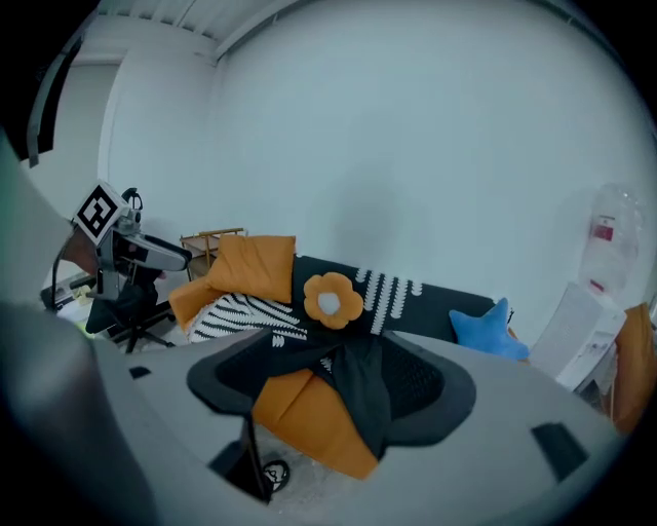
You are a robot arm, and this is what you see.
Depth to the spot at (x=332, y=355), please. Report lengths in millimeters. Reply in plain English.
The camera sees the spot at (x=332, y=355) at a depth of 543 millimeters.
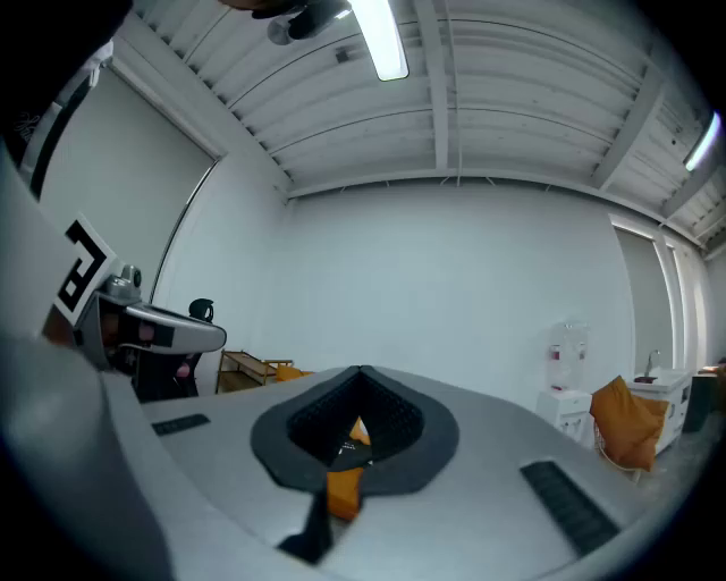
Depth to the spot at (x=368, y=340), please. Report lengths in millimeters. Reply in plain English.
The camera sees the spot at (x=368, y=340) at a depth of 1369 millimeters.
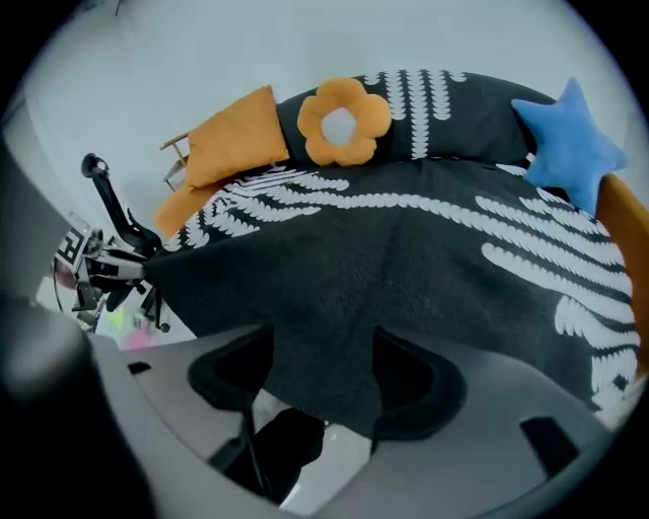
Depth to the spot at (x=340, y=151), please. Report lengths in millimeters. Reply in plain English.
The camera sees the spot at (x=340, y=151) at a depth of 438 millimeters.
